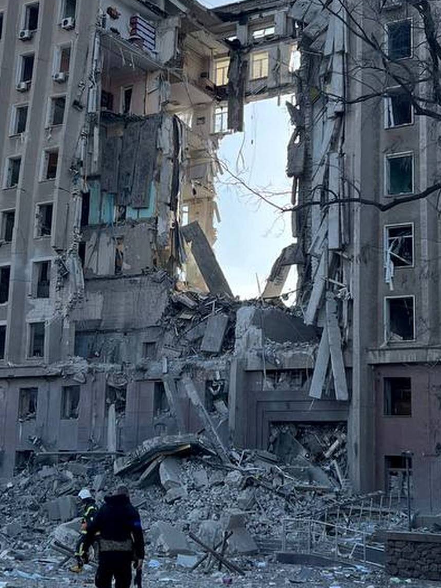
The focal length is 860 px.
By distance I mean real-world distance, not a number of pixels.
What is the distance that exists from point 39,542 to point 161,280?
55.2 feet

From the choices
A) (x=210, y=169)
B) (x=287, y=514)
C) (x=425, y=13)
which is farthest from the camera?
(x=210, y=169)

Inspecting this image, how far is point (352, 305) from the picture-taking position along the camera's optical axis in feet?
99.7

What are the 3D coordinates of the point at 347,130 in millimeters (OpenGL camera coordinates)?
(4698, 6035, -32072)

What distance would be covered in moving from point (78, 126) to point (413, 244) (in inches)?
688

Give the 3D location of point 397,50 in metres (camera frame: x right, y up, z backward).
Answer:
(6.14, 8.41, -30.10)

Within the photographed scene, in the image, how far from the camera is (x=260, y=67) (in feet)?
146

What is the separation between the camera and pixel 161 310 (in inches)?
1484

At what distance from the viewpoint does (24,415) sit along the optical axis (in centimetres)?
3739

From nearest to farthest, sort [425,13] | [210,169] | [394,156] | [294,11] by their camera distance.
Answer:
[425,13] < [394,156] < [294,11] < [210,169]

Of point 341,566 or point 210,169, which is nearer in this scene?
point 341,566

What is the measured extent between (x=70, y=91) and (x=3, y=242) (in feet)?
25.0

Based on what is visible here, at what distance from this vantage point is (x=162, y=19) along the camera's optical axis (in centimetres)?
4373

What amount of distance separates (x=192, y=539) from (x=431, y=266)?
14.3m

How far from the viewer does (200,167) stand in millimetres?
45663

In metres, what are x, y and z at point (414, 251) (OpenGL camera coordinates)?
(6.72, 1.47, -30.03)

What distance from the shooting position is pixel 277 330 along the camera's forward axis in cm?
3419

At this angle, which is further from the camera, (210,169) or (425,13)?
(210,169)

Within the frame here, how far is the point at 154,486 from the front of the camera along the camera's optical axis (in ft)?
90.3

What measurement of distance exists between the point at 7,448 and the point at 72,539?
16589mm

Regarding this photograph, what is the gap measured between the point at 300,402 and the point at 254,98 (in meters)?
19.5

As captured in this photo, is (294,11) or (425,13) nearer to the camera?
(425,13)

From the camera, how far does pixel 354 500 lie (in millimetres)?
26955
